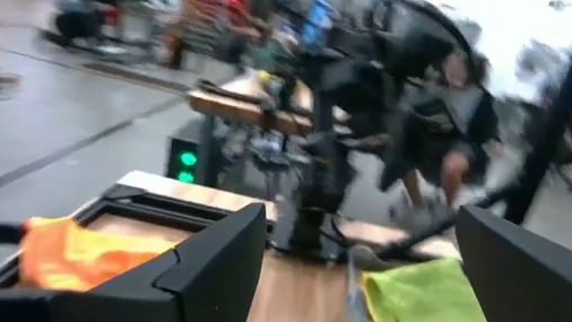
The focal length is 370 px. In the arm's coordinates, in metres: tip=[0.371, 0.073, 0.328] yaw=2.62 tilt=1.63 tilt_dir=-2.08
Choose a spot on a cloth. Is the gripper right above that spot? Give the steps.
Cloth: pixel (425, 310)
Going straight down, the gripper lands: below the picture
Error right in the picture ≈ 0.171 m
Error up in the picture ≈ 0.303 m
Picture right, in the arm's axes = (cos(yaw), sin(yaw)) = (cos(2.62), sin(2.62)) = (-0.867, 0.498)
Picture up, in the arm's axes = (-sin(yaw), cos(yaw)) = (-0.498, -0.867)
Move = error right × picture right + error up × picture up = 0.171 × (-0.867, 0.498) + 0.303 × (-0.498, -0.867) = (-0.299, -0.178) m
Target = tip + move = (0.371, 0.073) + (-0.299, -0.178) = (0.072, -0.105) m
Distance to move = √((-0.299)² + (-0.178)²) = 0.348 m
Lined up (within 0.02 m)? 0.348 ≥ 0.02, so no
